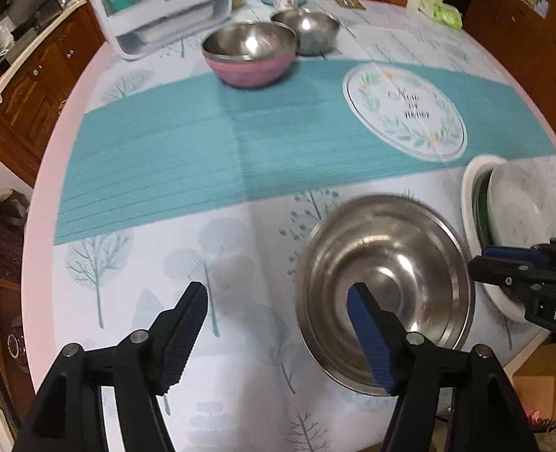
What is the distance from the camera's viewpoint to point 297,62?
1.069ft

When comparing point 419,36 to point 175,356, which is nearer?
point 175,356

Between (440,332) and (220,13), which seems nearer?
(440,332)

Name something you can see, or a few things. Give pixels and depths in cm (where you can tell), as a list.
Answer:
- small steel bowl (305, 30)
- large steel bowl (388, 285): 20.7 cm
- green packet (442, 12)
- pink bowl (249, 51): 28.3 cm

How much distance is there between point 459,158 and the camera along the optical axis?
0.878 feet

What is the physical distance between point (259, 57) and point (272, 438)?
371 mm

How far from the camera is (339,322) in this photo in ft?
0.638

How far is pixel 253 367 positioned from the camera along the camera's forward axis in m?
0.184

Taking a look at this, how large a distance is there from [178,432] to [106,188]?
0.264 meters

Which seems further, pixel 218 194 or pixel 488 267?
pixel 218 194

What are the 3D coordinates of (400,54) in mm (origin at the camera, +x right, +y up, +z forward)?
(233, 320, 358)

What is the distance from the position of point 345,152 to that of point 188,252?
0.623 ft

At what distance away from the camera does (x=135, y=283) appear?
0.676 feet

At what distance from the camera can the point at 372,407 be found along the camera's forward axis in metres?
0.168

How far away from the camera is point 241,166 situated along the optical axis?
252 millimetres

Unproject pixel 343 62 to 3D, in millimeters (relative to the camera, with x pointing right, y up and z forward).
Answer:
(104, 255, 331)

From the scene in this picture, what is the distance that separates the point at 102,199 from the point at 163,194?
0.081 m

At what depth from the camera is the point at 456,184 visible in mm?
252
